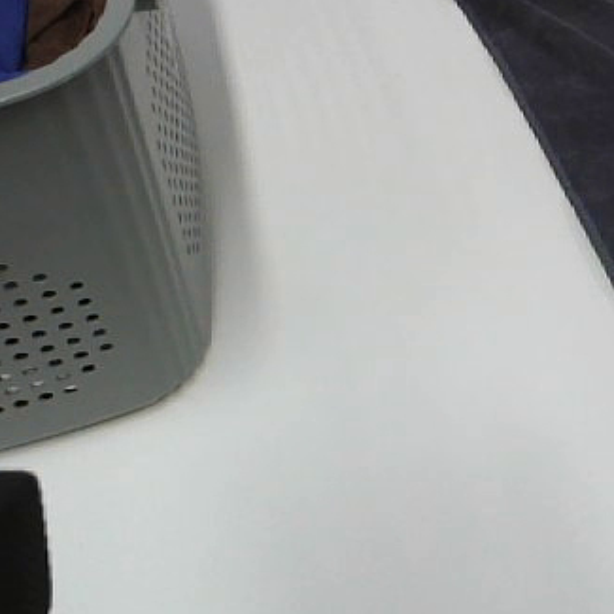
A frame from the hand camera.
1. How far must the arm move sideways so the gripper is aligned with the grey basket at (63, 320)? (in inches) Tell me briefly.
Best guess: 4.6 inches left.
2. what's the forward distance to the grey basket at (63, 320) from the fingertips along the tool axis
(in inches) Tell me briefly.
Roughly 9.2 inches.
